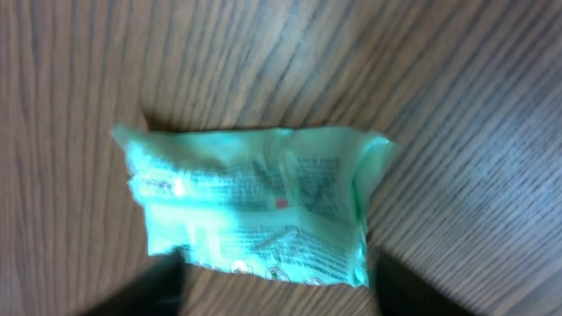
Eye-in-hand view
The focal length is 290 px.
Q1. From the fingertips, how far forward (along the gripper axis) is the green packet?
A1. 5 cm.

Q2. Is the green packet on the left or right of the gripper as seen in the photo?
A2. Left.

